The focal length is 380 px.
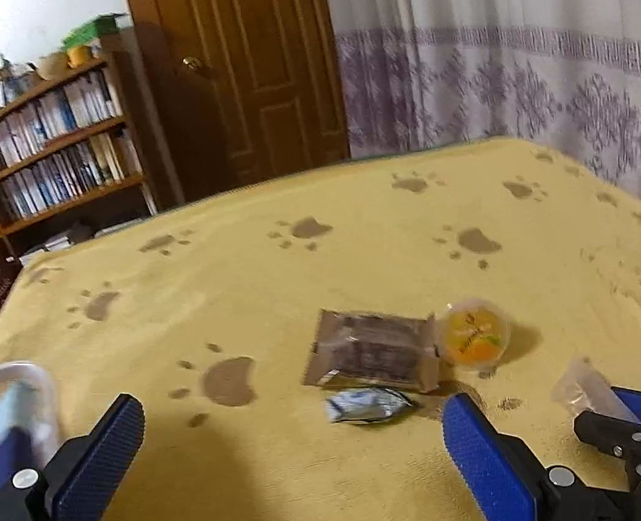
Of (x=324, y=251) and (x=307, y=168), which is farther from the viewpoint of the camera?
(x=307, y=168)

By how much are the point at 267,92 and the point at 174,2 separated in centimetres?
58.5

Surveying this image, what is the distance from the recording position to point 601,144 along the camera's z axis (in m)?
0.545

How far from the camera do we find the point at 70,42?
1.069 m

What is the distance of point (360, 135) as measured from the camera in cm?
143.8

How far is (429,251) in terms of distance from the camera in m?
0.331

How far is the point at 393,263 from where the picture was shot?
0.324m

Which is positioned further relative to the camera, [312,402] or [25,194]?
[25,194]

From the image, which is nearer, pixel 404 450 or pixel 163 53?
pixel 404 450

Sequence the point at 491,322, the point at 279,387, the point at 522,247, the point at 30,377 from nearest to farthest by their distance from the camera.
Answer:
the point at 30,377, the point at 491,322, the point at 279,387, the point at 522,247

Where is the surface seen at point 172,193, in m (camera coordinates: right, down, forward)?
(-0.656, -0.308, 1.597)

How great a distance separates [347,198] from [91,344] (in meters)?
0.312

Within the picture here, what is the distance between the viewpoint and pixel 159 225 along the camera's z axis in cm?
44.9

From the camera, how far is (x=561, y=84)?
523 mm

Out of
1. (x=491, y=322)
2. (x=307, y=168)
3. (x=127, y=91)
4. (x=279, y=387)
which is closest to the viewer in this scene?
(x=491, y=322)

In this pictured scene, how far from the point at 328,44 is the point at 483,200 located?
1381mm

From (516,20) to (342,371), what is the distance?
0.765 m

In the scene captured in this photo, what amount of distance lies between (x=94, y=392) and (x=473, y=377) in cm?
26.4

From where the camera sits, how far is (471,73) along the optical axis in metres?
0.789

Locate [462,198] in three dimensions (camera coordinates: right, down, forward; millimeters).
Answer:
(160, -71, 406)

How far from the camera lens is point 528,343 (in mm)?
229

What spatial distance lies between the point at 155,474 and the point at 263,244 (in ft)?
0.800

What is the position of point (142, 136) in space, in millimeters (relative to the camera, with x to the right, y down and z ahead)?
(-712, -523, 1377)
